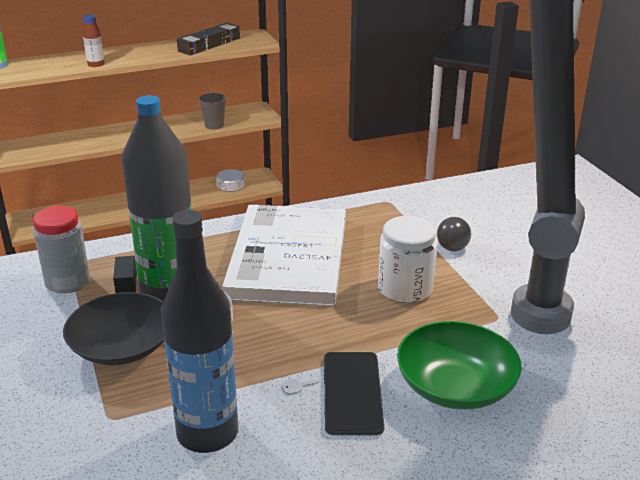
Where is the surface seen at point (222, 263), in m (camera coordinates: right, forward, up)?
(-0.156, 1.314, -0.037)

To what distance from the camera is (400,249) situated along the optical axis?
3.863ft

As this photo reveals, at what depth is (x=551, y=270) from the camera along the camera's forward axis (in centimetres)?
112.3

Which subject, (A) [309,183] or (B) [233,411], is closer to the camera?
(B) [233,411]

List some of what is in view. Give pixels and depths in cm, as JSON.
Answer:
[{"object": "bottle", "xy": [154, 195], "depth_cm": 110.7}, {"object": "ball", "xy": [454, 233], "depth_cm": 131.0}]

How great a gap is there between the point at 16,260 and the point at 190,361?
554mm

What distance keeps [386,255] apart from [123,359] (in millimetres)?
396

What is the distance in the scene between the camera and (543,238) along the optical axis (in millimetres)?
1092

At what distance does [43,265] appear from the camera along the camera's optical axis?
121.8cm

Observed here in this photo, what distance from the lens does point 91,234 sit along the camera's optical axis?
267.1cm

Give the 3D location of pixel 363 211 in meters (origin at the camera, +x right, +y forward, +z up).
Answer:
(0.077, 1.455, 0.050)

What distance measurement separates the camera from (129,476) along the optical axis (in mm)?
942

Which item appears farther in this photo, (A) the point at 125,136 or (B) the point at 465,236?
(A) the point at 125,136

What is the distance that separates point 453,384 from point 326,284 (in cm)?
25.6

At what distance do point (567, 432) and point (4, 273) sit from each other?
0.864m

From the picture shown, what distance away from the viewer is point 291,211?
140.6 cm

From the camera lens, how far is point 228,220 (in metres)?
1.428

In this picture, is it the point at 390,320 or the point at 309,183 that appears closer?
the point at 390,320
